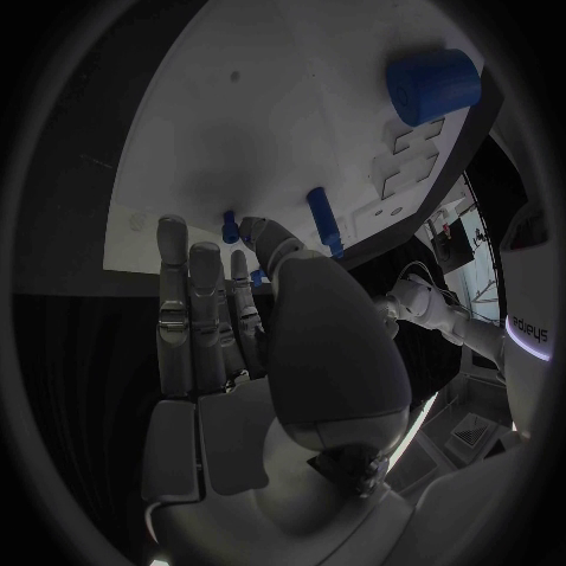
Measure how far the surface at (199, 233) and the surface at (394, 166) are from each other. No need to be exact. Tell me briefly. Around 0.18 m, point to point.
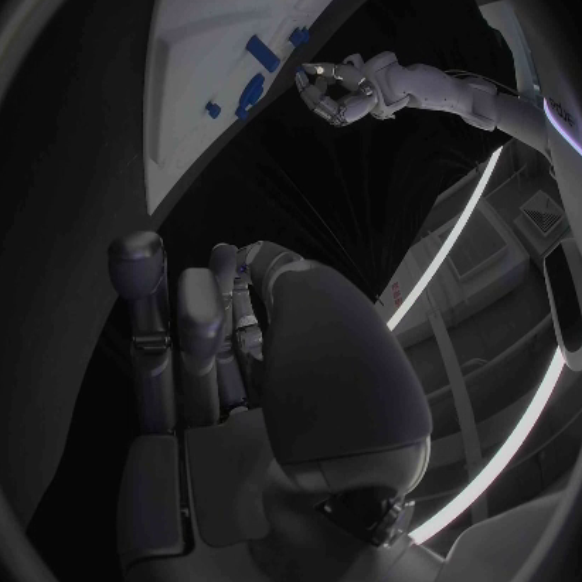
Measure how far the surface at (401, 230) and the surface at (189, 126) are from each other. No need to be exact. Tell me briefly. Around 1.32 m, point to point.
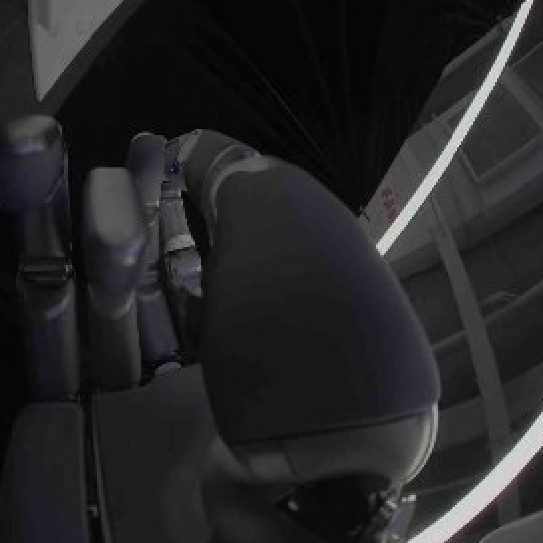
Measure how far the surface at (448, 347) and the surface at (34, 54) are from each other. No need to be exact. Tell me briefly. Around 2.74 m, point to point.
